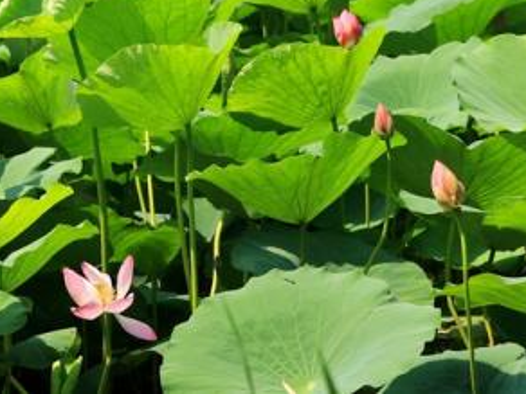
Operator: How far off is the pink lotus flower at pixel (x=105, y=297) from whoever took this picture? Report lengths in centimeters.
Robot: Approximately 500 centimeters
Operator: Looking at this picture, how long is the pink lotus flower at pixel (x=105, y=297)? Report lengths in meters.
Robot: Approximately 0.18 meters
